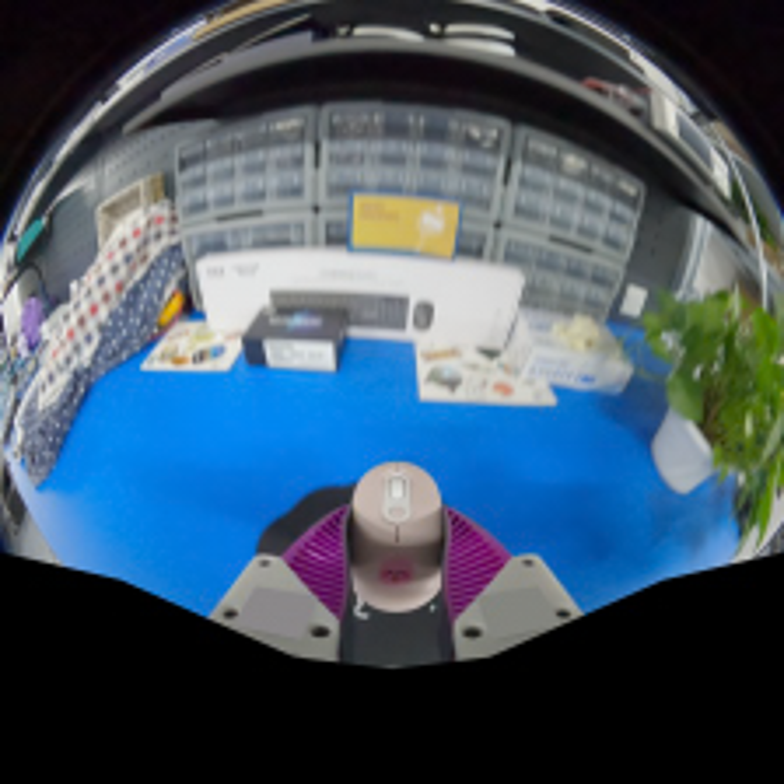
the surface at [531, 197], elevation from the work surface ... 0.266 m
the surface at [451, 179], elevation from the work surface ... 0.268 m
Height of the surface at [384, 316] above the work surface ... 0.044 m
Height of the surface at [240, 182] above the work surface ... 0.268 m
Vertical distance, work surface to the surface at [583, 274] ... 0.154 m
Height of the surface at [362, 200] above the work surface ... 0.227 m
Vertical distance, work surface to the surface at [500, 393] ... 0.000 m
